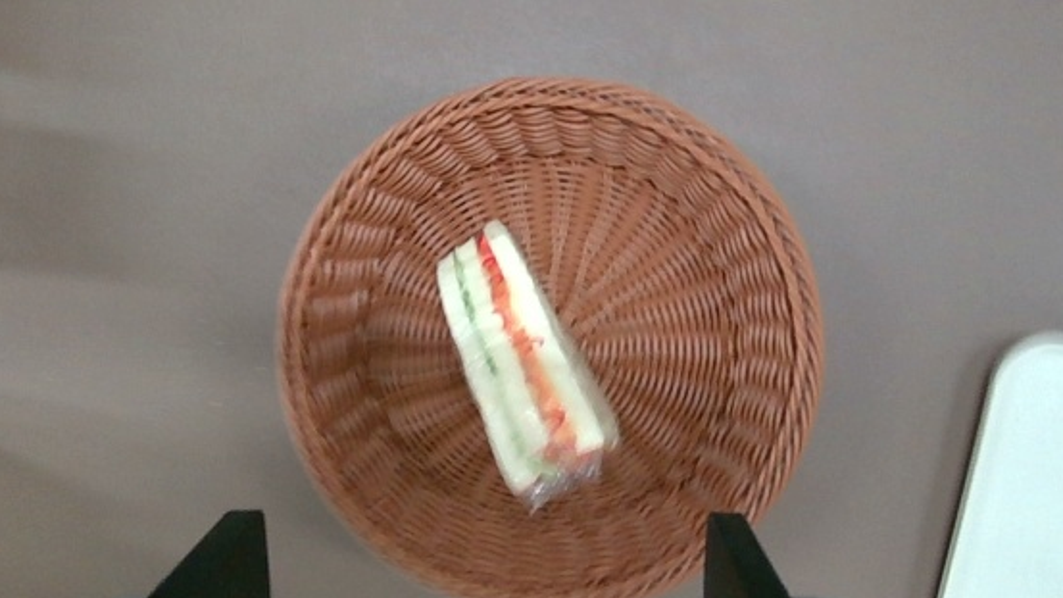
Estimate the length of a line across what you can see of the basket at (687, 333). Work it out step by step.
True span ~ 28.9 cm
Opposite edges: (362, 534), (740, 156)
Span in pixels = sqrt((740 - 362)**2 + (534 - 156)**2) = 535 px
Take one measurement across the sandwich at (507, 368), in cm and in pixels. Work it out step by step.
True span ~ 5.3 cm
Opposite edges: (470, 388), (565, 338)
Span in pixels = sqrt((565 - 470)**2 + (388 - 338)**2) = 107 px
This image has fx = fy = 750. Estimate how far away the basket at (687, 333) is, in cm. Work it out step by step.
Distance = focal length * true span / span in pixels = 750 * 28.9 / 535 = 40.5 cm
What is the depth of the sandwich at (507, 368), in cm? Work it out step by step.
Distance = focal length * true span / span in pixels = 750 * 5.3 / 107 = 37.1 cm
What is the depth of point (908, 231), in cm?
44.8
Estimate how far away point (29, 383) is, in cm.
45.9
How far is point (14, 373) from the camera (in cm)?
45.9
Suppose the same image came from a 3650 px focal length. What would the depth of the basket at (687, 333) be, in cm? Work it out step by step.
Distance = focal length * true span / span in pixels = 3650 * 28.9 / 535 = 197.2 cm
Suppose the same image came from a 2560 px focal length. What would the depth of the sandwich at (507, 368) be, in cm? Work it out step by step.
Distance = focal length * true span / span in pixels = 2560 * 5.3 / 107 = 126.8 cm
